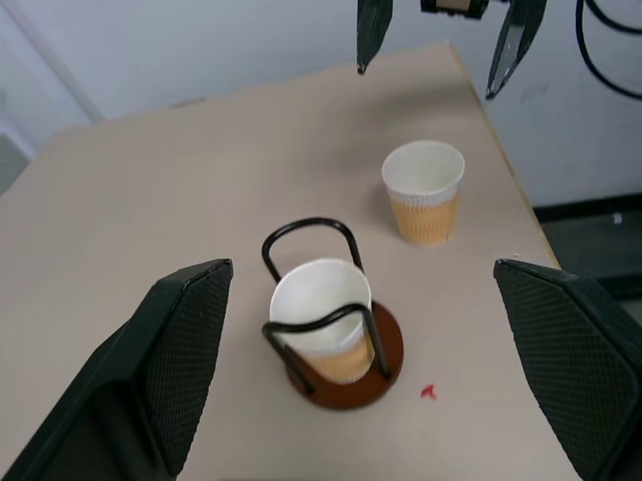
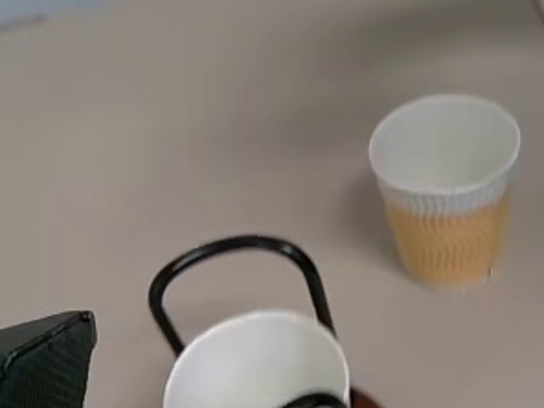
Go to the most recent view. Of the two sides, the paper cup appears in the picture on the right.
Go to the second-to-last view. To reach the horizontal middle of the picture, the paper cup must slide left.
